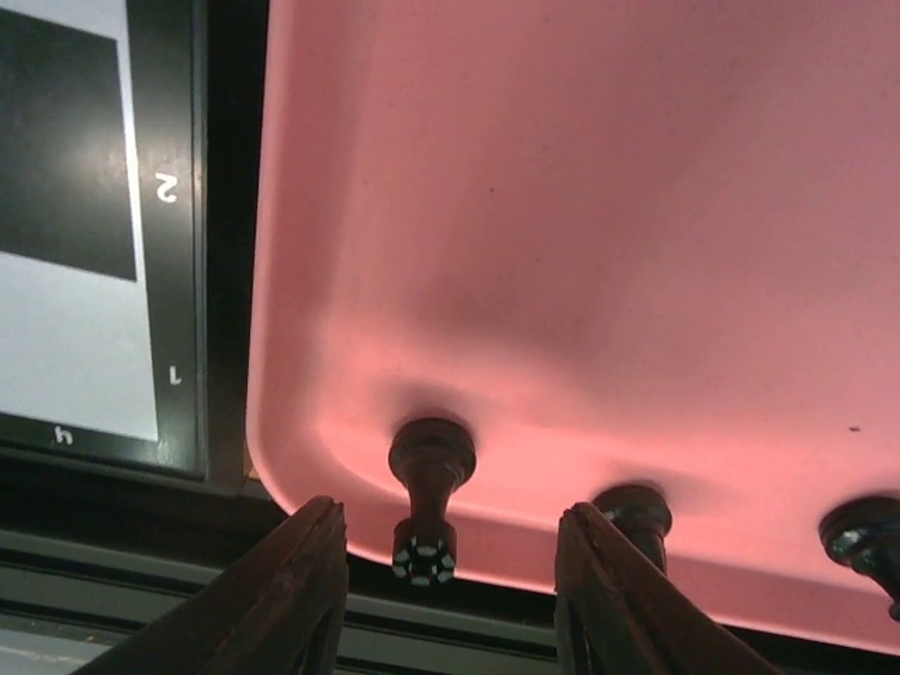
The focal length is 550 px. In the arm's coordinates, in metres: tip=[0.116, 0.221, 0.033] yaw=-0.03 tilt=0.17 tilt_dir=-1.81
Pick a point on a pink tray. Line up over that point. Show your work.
Pink tray: at (595, 231)
Going straight down, the gripper lands at: (456, 531)
Gap right in the image ≈ 0.021 m
Gap up in the image ≈ 0.047 m
Image right, in the arm's axes = (cos(yaw), sin(yaw)) = (cos(-0.03), sin(-0.03)) = (1.000, -0.030)
Image up, in the arm's axes = (-sin(yaw), cos(yaw)) = (0.030, 1.000)
Move = gap right × image right + gap up × image up = 0.021 × (1.000, -0.030) + 0.047 × (0.030, 1.000) = (0.022, 0.046) m
Goal = tip + move = (0.116, 0.221) + (0.022, 0.046) = (0.138, 0.267) m
Distance to move = √(0.022² + 0.046²) = 0.051 m
Lined up before the move (within 0.02 m)? 0.051 ≥ 0.02, so no
